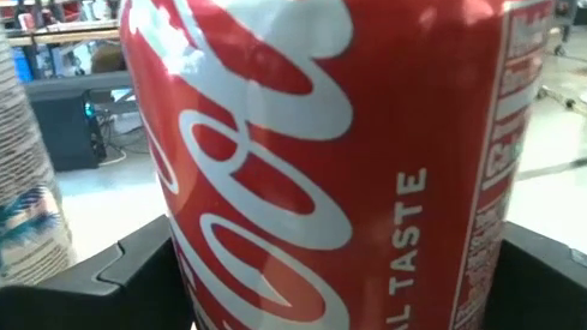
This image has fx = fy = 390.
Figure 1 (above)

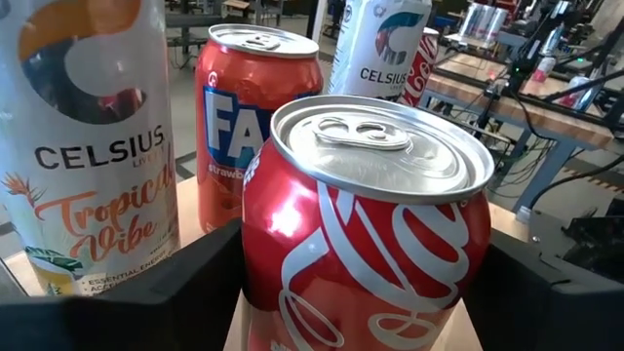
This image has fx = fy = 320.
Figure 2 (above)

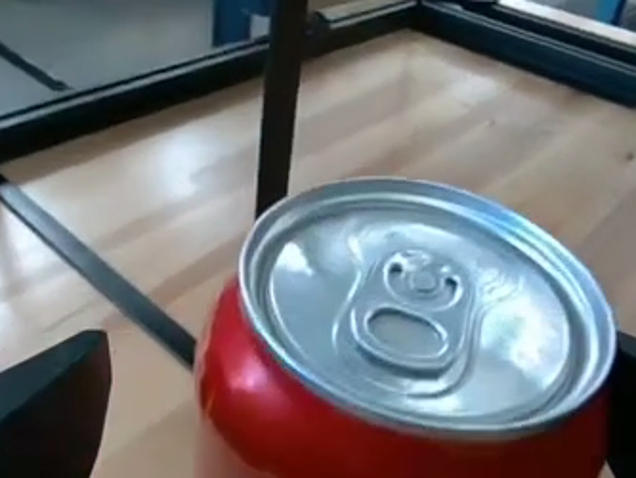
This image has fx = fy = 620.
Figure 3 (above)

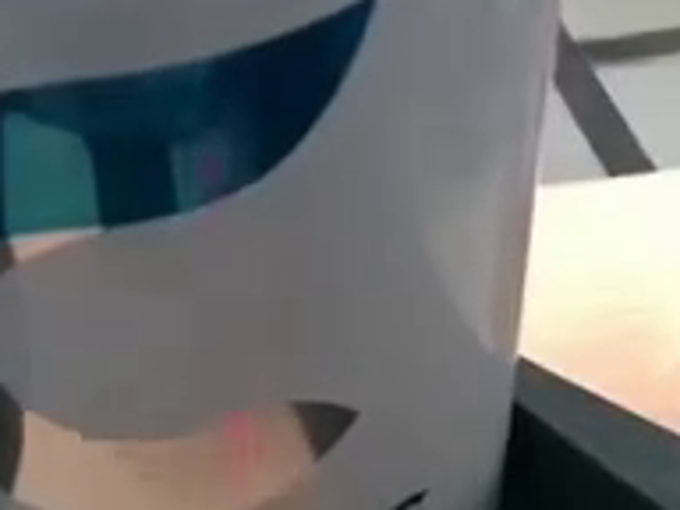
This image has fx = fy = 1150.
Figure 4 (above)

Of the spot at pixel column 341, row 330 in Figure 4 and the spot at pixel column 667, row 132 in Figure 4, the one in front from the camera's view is the spot at pixel column 341, row 330 in Figure 4.
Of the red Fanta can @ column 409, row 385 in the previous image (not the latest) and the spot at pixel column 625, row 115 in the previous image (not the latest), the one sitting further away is the spot at pixel column 625, row 115 in the previous image (not the latest).
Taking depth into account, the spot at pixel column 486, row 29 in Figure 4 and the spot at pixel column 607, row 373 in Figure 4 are 171 mm apart.
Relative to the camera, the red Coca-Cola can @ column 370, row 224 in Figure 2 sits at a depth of 64 mm.
